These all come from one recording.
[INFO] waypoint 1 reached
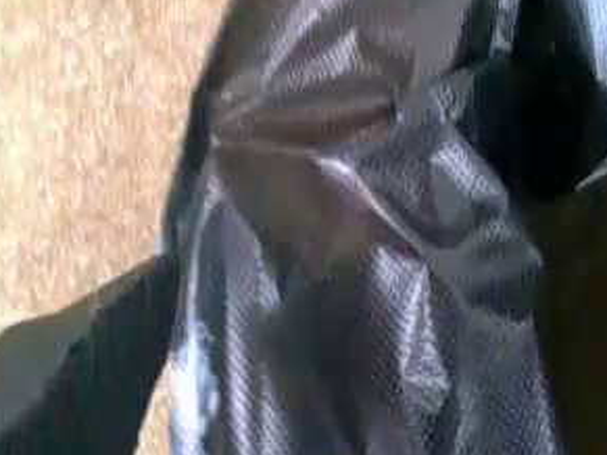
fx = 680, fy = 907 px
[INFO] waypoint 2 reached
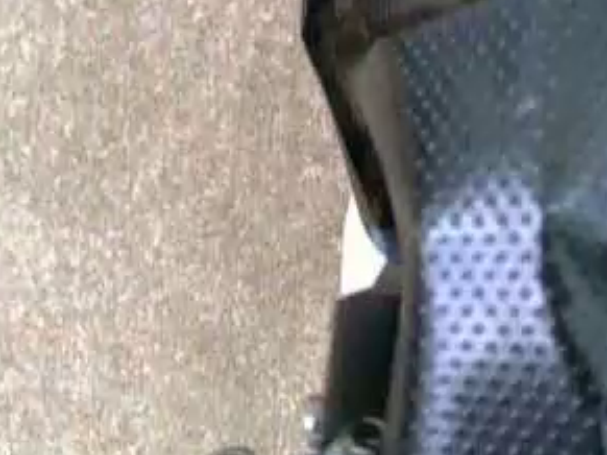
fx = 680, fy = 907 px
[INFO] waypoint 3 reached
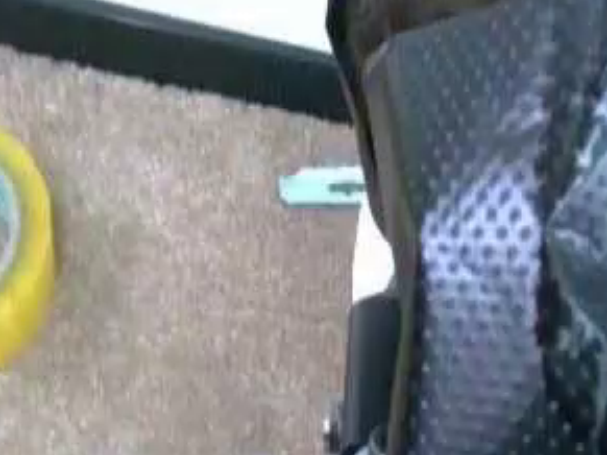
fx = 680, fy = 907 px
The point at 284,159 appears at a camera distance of 21.7 inches.
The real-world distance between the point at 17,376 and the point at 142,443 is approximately 3.3 inches.
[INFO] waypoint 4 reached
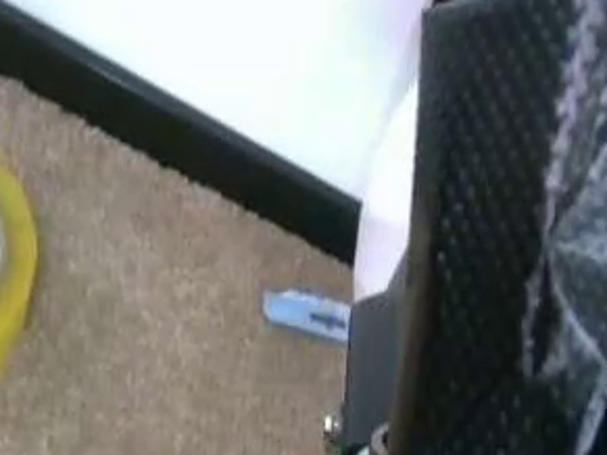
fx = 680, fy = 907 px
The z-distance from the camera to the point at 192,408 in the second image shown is 12.1 inches.
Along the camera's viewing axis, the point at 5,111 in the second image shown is 12.1 inches out.
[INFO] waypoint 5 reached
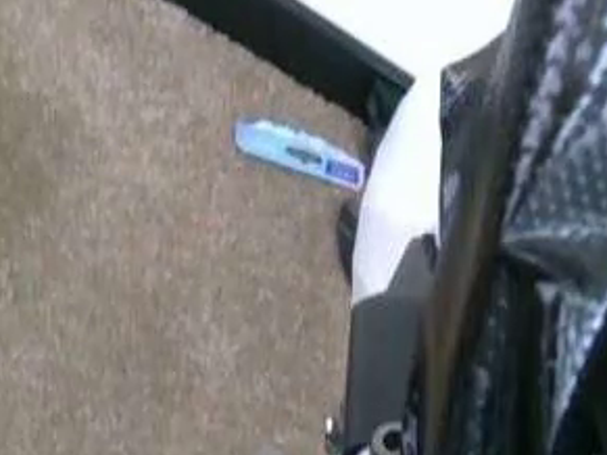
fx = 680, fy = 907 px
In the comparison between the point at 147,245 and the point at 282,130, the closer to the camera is the point at 147,245.
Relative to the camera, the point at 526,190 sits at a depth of 2.9 inches.
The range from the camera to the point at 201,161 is 19.1 inches.
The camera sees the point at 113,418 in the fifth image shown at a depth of 15.8 inches.
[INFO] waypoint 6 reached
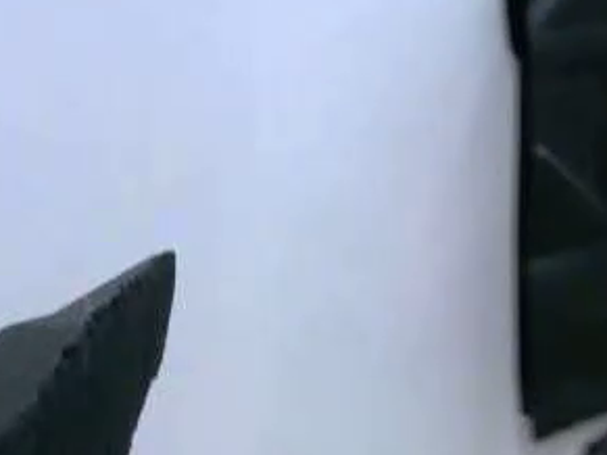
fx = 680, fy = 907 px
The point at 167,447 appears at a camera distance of 22.5 inches.
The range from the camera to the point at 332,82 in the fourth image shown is 18.7 inches.
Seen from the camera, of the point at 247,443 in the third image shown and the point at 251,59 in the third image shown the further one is the point at 251,59 in the third image shown.
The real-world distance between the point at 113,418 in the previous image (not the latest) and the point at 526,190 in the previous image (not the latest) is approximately 14.3 inches.
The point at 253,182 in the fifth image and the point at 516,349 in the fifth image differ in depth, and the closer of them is the point at 516,349 in the fifth image.
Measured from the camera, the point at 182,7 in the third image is 19.9 inches away.
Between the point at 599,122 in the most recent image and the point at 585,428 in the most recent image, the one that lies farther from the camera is the point at 585,428 in the most recent image.
